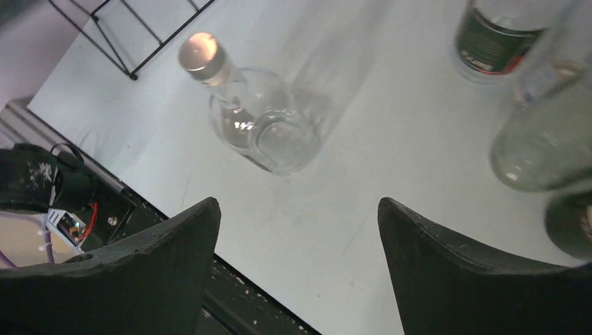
Q1. Can I get the width of the grey cap? [cm]
A1. 3.4 cm

